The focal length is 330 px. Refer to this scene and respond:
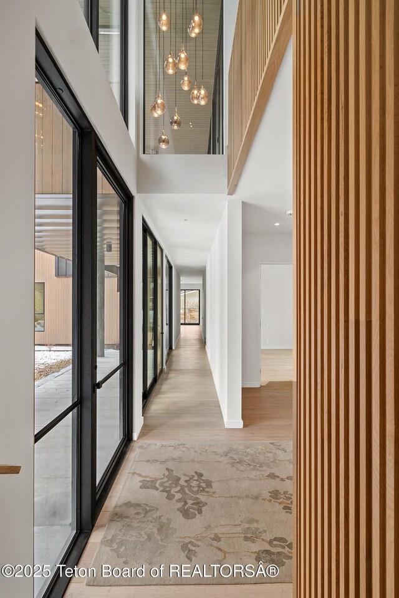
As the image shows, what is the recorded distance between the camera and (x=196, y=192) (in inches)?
144

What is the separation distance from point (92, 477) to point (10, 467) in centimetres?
141

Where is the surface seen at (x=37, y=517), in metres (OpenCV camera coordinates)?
(-0.74, 1.00, 1.52)

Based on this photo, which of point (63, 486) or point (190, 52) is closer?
point (63, 486)

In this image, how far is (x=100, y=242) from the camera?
2547mm

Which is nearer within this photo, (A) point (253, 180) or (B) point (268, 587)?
(B) point (268, 587)

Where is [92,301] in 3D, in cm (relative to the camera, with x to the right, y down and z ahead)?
(-68, 2, 211)

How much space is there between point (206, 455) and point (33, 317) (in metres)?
2.40

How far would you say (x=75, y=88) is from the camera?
5.81 feet

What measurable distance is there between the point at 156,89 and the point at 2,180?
3882 mm

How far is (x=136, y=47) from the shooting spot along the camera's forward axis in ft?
11.2

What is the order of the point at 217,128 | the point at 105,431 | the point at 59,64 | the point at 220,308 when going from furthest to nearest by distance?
1. the point at 220,308
2. the point at 217,128
3. the point at 105,431
4. the point at 59,64

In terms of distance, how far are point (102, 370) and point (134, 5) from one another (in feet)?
11.4

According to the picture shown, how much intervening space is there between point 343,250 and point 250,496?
7.47 ft

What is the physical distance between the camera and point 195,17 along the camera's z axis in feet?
8.36

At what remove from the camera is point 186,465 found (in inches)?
115

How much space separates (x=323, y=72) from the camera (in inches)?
36.9

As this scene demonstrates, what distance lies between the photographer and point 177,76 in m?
4.71

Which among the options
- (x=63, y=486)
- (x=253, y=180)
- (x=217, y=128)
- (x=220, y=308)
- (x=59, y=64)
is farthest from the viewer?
(x=220, y=308)

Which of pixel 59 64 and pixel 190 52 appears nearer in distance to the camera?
pixel 59 64

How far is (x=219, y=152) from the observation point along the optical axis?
3846 mm

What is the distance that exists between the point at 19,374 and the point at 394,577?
118cm

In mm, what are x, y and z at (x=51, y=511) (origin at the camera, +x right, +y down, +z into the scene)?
(-755, 1082, 1702)
